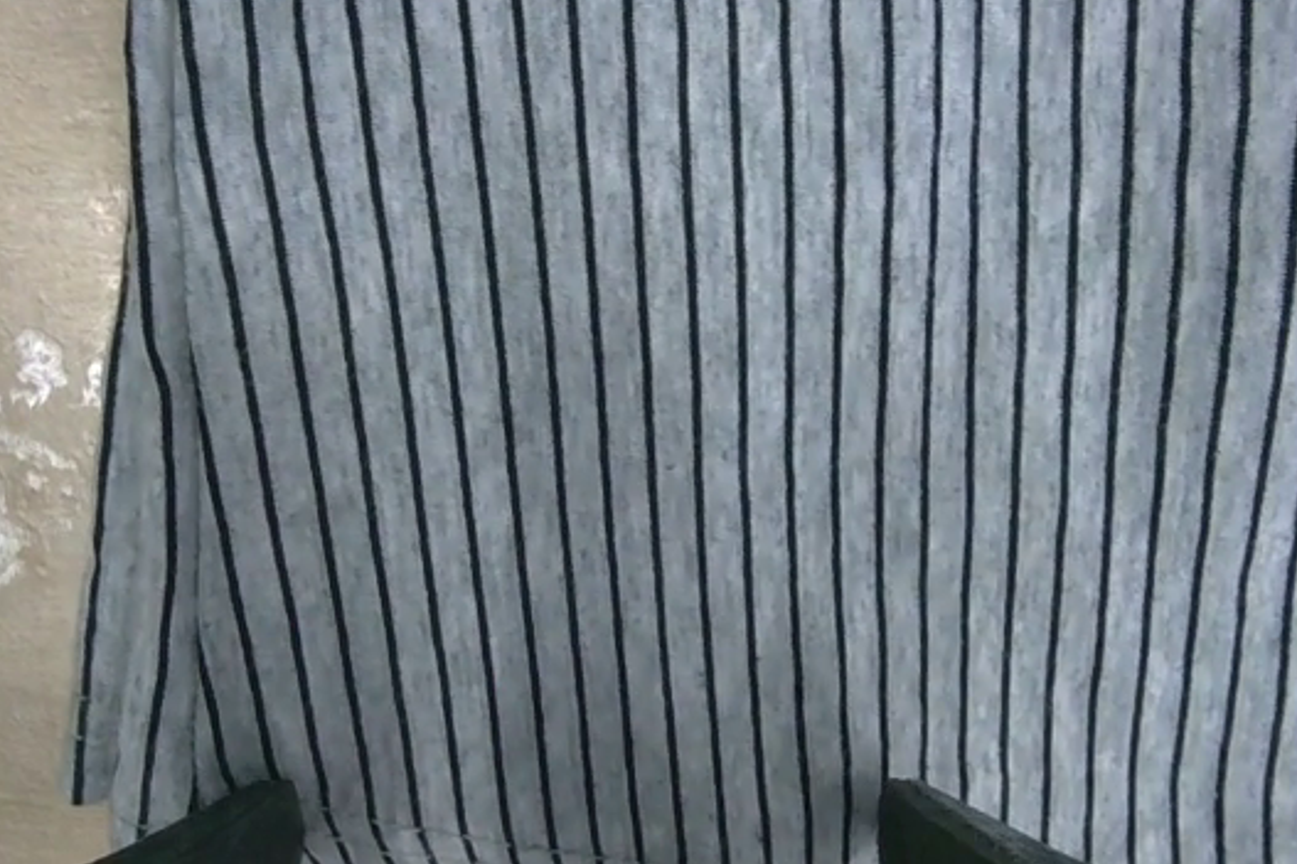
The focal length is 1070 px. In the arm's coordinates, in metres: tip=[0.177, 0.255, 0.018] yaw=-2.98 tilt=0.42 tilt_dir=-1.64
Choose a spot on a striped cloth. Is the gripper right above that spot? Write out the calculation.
Striped cloth: at (808, 321)
Going straight down, the gripper lands at: (577, 765)
Offset right in the image: about 0.031 m
Offset up in the image: about 0.063 m
Image right, in the arm's axes = (cos(yaw), sin(yaw)) = (cos(-2.98), sin(-2.98)) = (-0.987, -0.161)
Image up, in the arm's axes = (-sin(yaw), cos(yaw)) = (0.161, -0.987)
Move = offset right * image right + offset up * image up = 0.031 * (-0.987, -0.161) + 0.063 * (0.161, -0.987) = (-0.020, -0.067) m
New position = tip + move = (0.177, 0.255) + (-0.020, -0.067) = (0.157, 0.188) m
Distance to move = sqrt((-0.020)^2 + (-0.067)^2) = 0.070 m
Lined up (within 0.02 m)? 0.070 >= 0.02, so no
